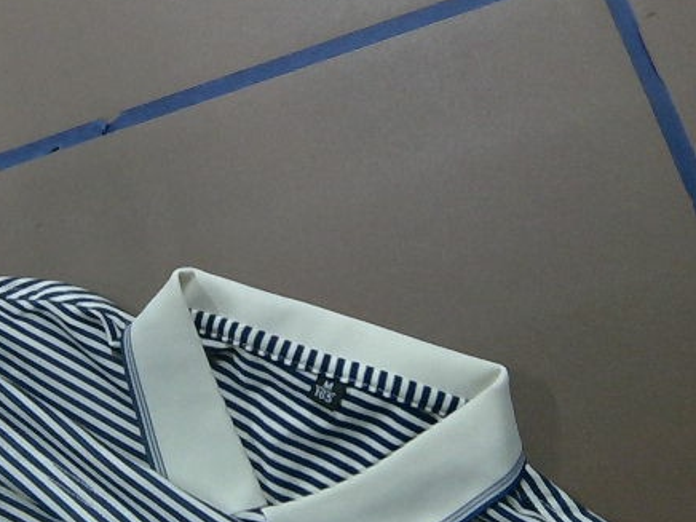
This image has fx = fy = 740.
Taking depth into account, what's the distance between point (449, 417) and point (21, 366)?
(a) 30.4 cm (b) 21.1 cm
(b) 21.1 cm
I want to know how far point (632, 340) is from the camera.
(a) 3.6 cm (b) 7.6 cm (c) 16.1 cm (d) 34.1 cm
(d) 34.1 cm
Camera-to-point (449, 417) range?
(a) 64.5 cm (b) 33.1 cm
(b) 33.1 cm
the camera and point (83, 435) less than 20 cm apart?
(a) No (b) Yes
(a) No
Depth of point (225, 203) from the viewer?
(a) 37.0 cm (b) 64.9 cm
(a) 37.0 cm
